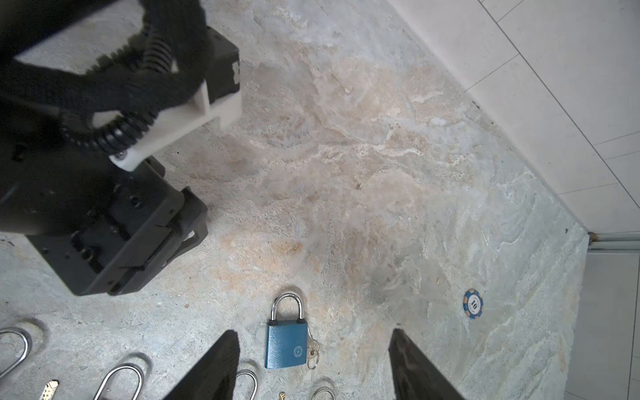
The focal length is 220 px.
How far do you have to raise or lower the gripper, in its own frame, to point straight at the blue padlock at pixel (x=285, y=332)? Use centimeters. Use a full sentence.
In the end effector's frame, the vertical correction needed to align with the blue padlock at pixel (x=285, y=332) is 11.9 cm down.
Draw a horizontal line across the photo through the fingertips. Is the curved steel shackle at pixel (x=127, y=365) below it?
Yes.
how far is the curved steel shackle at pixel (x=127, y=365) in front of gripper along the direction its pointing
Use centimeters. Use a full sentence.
Ignoring sideways offset, the curved steel shackle at pixel (x=127, y=365) is ahead of the fingertips along the gripper's pointing direction by 6.2 cm.
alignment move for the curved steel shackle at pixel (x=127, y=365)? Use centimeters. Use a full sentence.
For a straight-on approach to the curved steel shackle at pixel (x=127, y=365), shift the end effector 15.9 cm left and 11.3 cm down.
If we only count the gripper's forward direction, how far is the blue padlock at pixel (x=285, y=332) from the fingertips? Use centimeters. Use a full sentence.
In the pointing direction, the distance still to close between the jaws and the blue padlock at pixel (x=285, y=332) is 9.7 cm.
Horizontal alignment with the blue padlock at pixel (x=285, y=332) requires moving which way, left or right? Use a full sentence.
Relative to my fingers, the blue padlock at pixel (x=285, y=332) is on my left.
